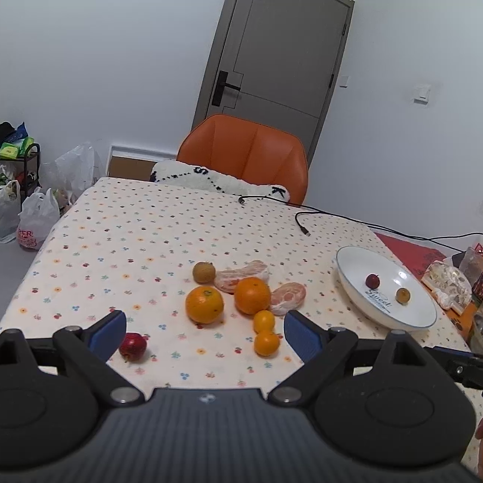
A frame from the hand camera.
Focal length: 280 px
Input: If I put my fingers on the right side of the small brown round fruit at <402, 295>, from the camera's view, are they between the small brown round fruit at <402, 295> and the small round yellow-brown fruit at <204, 272>? Format: JSON
Output: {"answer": "no"}
Input: If this photo were cut into a left photo and a right photo, which one, right or left, would the small brown round fruit at <402, 295> mostly fit into? Format: JSON
Output: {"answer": "right"}
